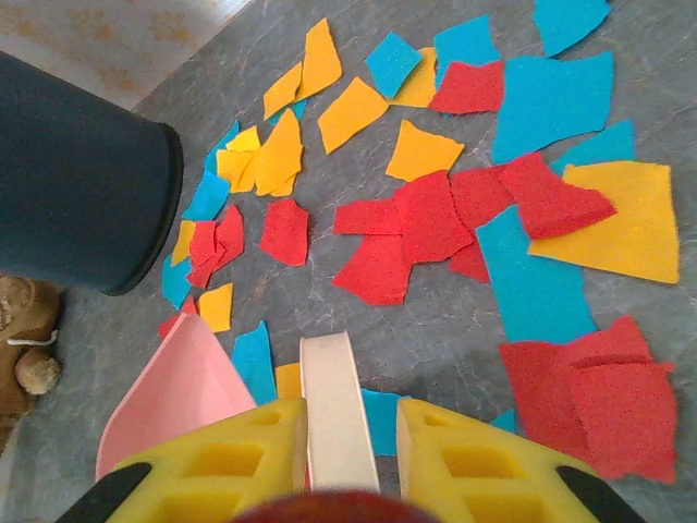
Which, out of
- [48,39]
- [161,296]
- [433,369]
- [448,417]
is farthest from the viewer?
[48,39]

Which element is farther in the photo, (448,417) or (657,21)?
(657,21)

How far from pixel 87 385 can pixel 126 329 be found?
10.5 cm

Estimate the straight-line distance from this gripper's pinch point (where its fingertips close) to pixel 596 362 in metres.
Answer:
0.15

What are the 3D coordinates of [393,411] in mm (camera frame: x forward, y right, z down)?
(259, 25, 93)

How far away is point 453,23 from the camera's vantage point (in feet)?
0.98

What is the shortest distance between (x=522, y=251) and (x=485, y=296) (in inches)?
1.28

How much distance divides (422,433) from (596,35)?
10.05 inches

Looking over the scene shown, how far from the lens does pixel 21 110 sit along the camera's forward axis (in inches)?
14.96

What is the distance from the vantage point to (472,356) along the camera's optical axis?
0.24 metres

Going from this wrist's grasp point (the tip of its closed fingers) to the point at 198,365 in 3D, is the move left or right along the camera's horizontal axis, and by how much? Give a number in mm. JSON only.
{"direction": "left", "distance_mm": 97}

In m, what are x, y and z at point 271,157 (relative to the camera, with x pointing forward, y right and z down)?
(0.390, -0.074, -0.092)

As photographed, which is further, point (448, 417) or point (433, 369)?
point (433, 369)

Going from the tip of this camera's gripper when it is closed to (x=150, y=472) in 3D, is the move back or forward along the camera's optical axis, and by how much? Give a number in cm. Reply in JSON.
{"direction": "back", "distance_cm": 3.2}

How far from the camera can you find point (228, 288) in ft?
1.28

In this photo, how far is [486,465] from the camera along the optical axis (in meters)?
0.07

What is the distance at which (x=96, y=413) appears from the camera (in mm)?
494

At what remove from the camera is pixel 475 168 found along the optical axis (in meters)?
0.26

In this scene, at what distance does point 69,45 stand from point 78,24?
4.5 cm

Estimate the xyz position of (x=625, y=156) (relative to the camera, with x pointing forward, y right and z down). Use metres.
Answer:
(0.212, 0.137, -0.051)

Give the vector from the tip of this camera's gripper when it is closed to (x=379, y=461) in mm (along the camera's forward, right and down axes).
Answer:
(164, 16, 88)

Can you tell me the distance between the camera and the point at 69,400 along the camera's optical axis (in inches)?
21.58

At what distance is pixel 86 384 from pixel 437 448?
0.59m

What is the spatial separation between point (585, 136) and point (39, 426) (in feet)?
2.40

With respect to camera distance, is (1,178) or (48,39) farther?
(48,39)

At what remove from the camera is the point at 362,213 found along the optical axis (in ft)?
1.01

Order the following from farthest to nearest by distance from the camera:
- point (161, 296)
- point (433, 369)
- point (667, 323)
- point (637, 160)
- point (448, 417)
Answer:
point (161, 296) → point (433, 369) → point (637, 160) → point (667, 323) → point (448, 417)
